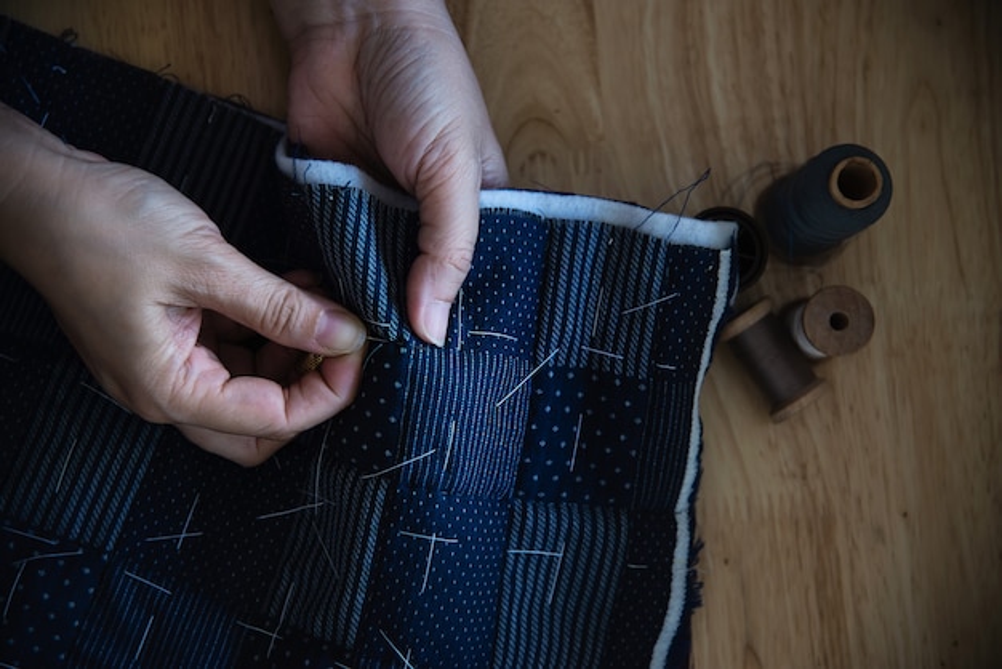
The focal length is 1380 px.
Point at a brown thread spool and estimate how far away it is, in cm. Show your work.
Location: (773, 360)
Endpoints: (741, 312), (802, 407)
Size in the image = √((802 − 741)² + (407 − 312)²) = 113 px
Physical size ≈ 4.2 cm
Distance from the camera = focal length × physical size ÷ size in the image = 1380 × 4.2 ÷ 113 = 51.3 cm
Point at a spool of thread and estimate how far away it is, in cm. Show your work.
Location: (825, 202)
Endpoints: (770, 240), (882, 162)
Size in the image = √((882 − 770)² + (240 − 162)²) = 136 px
Physical size ≈ 5.0 cm
Distance from the camera = focal length × physical size ÷ size in the image = 1380 × 5.0 ÷ 136 = 50.7 cm
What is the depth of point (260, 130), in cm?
53.1
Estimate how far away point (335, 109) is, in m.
0.524
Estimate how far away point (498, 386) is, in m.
0.494
